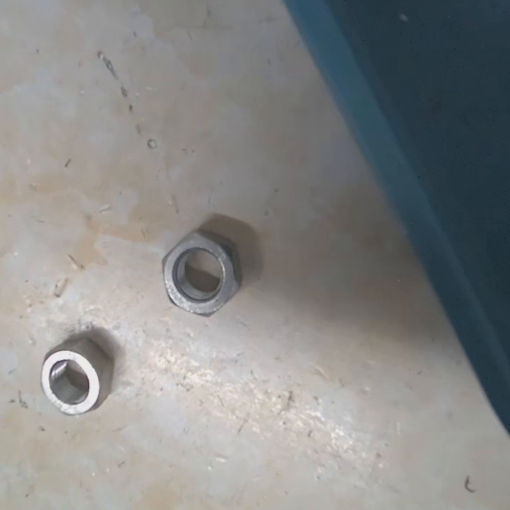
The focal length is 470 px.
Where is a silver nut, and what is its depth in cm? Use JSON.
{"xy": [203, 275], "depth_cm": 16.3}
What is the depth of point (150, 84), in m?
0.157
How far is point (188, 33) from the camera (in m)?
0.151
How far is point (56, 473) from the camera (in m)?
0.198
